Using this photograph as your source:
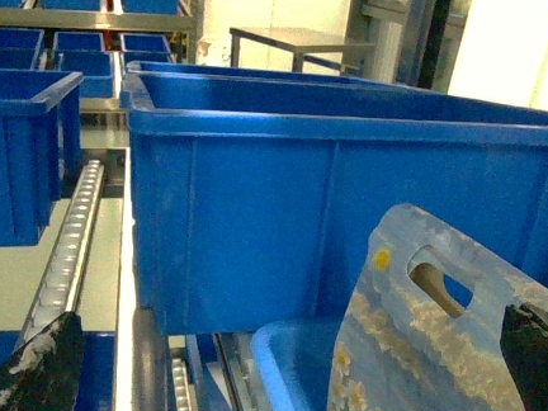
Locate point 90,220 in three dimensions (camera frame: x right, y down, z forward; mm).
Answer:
(-262, 20, 716)

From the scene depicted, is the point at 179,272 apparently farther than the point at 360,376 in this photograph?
Yes

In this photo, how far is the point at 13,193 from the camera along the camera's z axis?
1.854ft

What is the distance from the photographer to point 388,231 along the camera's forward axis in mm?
281

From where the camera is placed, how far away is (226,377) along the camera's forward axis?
40.8cm

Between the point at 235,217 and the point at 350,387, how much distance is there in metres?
0.14

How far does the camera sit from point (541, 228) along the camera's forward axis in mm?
451

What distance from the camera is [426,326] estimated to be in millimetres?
240

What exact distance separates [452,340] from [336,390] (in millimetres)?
107

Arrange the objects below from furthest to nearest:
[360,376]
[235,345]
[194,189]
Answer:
[235,345]
[194,189]
[360,376]

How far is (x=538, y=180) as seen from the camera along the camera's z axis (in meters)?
0.43

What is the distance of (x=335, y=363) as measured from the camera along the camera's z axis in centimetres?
31.1

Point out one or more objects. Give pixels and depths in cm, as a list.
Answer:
- daisy bag (433,367): 23.7 cm
- white roller rows (66,253): 58.5 cm

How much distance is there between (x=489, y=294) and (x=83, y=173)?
0.83m

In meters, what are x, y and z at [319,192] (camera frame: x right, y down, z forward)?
(0.032, -0.010, 0.376)

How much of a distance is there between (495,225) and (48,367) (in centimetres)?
41.9

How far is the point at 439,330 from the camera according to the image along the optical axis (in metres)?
0.23
